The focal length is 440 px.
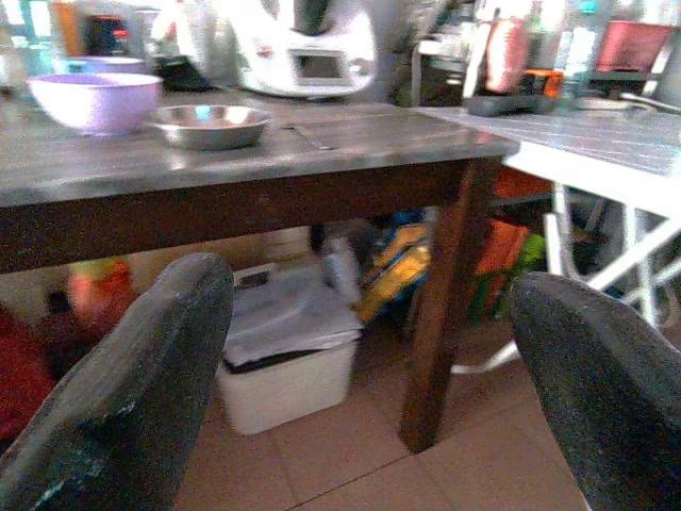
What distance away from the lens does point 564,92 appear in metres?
0.967

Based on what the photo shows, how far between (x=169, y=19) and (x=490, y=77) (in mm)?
673

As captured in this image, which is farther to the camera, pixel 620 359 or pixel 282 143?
pixel 282 143

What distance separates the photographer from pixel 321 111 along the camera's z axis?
0.766m

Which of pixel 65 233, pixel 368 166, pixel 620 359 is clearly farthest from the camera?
pixel 368 166

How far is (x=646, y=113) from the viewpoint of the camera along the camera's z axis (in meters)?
1.040

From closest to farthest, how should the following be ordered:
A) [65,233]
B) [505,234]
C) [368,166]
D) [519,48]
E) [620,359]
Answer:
1. [620,359]
2. [65,233]
3. [368,166]
4. [519,48]
5. [505,234]

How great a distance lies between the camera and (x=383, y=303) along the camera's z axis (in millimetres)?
1094

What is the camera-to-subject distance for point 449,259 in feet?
2.340

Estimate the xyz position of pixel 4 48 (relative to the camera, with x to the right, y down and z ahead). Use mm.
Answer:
(-449, -277, 567)

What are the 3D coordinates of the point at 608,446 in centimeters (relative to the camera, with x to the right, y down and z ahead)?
(4.2, 3.0, 6.9)

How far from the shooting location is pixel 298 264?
1.072 m

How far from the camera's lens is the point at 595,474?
7.3cm

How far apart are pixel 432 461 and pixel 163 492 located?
3.279ft

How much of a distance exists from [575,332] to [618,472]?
0.074ft

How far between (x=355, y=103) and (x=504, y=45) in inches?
12.83

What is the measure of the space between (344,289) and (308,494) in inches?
17.62

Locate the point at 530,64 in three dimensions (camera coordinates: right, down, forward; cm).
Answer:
(44.9, -46.5, 103.2)

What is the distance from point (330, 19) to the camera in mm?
872

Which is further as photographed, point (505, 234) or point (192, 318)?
point (505, 234)

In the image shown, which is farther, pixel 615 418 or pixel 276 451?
pixel 276 451

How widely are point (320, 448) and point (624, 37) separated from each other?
1275 mm

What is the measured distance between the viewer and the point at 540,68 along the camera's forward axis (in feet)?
3.207
